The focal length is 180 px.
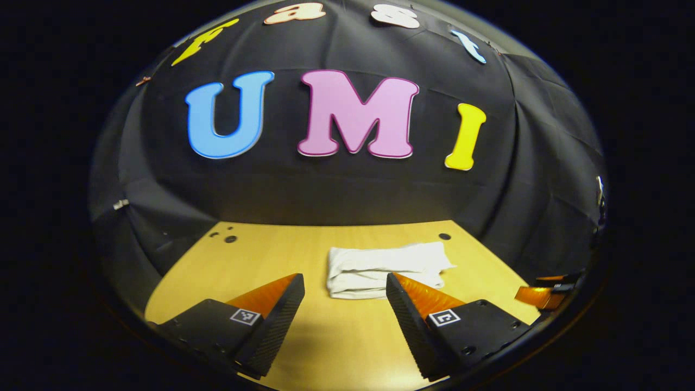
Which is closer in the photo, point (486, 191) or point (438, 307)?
point (438, 307)

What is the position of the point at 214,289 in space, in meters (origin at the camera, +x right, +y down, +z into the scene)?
(-0.362, 0.278, 0.306)

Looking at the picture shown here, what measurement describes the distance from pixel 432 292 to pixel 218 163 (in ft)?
2.09

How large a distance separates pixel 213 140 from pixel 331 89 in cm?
39.9

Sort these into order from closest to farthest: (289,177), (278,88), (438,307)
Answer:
(438,307), (278,88), (289,177)

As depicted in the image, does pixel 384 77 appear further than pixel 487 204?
No

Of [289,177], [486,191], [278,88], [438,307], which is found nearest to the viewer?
[438,307]

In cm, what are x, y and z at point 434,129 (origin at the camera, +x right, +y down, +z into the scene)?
(28.8, -26.4, 48.0)

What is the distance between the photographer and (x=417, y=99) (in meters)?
0.42

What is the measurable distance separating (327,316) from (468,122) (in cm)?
81.2

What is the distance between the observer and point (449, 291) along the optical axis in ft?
1.14

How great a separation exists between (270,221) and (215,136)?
418 mm

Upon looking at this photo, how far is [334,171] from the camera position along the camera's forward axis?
20.81 inches

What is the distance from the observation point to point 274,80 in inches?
13.81

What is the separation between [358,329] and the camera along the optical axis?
10.68 inches

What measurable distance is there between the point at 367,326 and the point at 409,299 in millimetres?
300

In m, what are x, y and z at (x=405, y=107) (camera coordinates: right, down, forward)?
(0.177, -0.315, 0.435)

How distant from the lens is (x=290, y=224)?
0.65m

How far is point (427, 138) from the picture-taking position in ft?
1.62

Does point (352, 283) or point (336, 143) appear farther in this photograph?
point (336, 143)

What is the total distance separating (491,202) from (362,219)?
2.338 ft

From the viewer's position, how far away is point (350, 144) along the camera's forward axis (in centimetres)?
47.8

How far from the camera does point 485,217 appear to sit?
74.5 cm
